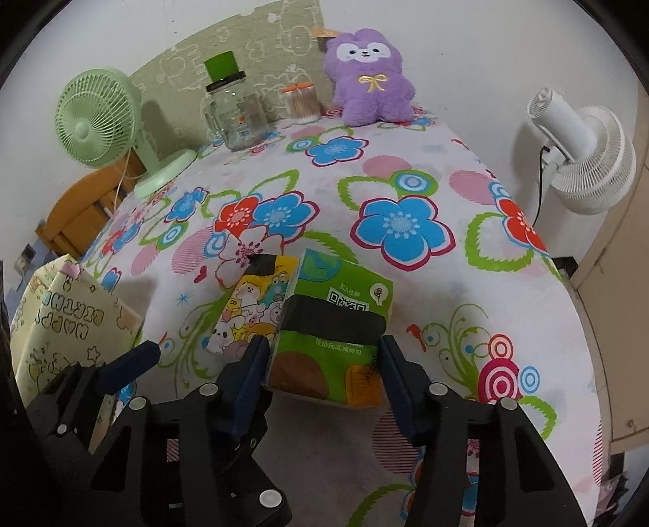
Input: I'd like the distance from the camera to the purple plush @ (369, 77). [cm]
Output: Around 28.9 cm
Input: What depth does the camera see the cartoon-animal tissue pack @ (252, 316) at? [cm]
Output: Around 13.6 cm
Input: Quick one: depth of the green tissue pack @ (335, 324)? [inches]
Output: Around 4.4 in
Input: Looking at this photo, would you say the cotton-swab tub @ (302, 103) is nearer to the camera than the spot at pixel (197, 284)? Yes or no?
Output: No
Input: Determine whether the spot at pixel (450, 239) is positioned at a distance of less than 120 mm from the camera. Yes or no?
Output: No
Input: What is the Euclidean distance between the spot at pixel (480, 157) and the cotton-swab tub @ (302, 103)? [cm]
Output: Around 45.5 cm
